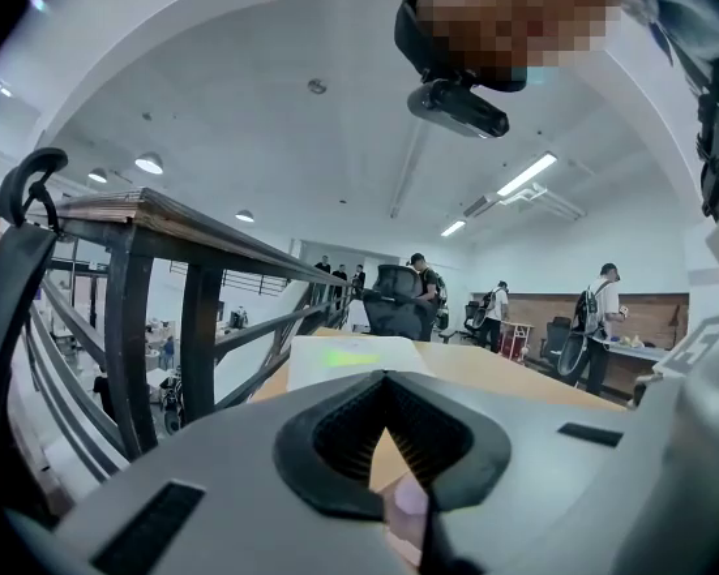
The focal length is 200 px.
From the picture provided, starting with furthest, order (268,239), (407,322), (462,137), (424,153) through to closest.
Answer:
1. (268,239)
2. (424,153)
3. (462,137)
4. (407,322)

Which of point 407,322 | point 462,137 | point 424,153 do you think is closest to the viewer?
point 407,322

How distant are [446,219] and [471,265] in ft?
5.48

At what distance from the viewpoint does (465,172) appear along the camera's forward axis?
3024mm

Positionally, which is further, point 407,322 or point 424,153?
point 424,153

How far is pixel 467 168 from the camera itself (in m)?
2.89

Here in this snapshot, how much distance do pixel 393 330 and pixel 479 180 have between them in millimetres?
3604

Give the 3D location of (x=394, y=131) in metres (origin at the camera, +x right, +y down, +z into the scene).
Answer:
(0.529, -2.568, 2.624)

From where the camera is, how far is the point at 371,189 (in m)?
4.78

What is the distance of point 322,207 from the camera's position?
5826mm

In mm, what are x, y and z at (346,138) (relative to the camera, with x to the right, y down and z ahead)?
(-293, -2729, 3062)

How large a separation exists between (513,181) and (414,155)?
5.828ft

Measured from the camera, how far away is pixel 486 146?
7.316 ft

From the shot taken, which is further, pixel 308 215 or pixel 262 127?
pixel 308 215

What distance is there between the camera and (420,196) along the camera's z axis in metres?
4.37

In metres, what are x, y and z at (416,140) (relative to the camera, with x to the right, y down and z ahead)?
(0.896, -2.414, 2.621)

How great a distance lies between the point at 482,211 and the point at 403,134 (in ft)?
6.76

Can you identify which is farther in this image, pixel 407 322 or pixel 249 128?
pixel 249 128

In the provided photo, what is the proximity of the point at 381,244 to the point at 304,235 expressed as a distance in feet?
7.66

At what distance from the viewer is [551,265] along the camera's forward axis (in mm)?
2814

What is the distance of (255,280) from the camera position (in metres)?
6.87

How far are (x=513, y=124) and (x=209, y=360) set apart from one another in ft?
11.52

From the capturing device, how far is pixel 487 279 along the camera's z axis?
4.91 meters
